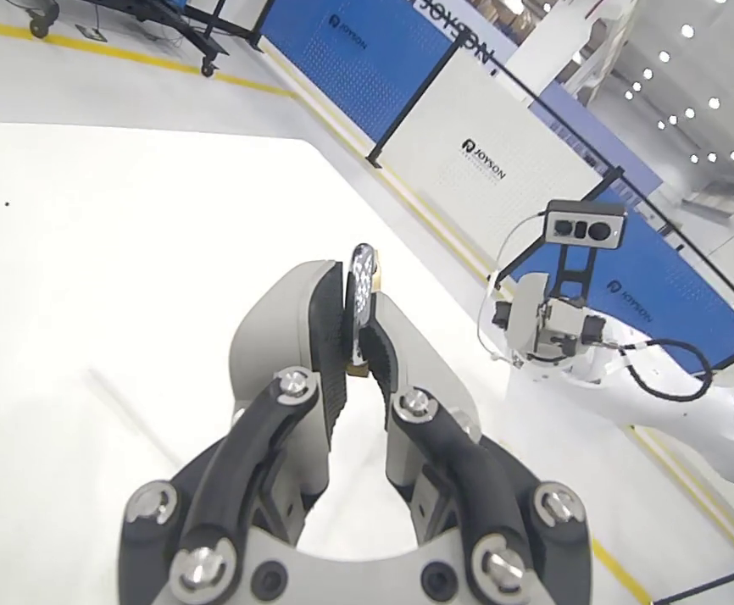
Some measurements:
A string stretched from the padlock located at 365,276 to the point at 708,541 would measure 3.90 m.
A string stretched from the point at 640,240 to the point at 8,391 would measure 3.20 m.
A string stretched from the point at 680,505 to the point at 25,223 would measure 3.84 m.
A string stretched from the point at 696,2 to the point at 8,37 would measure 6.39 m.
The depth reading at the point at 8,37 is 1.44 m.
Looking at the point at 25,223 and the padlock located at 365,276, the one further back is the point at 25,223.
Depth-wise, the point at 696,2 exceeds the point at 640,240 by 1.66 m.
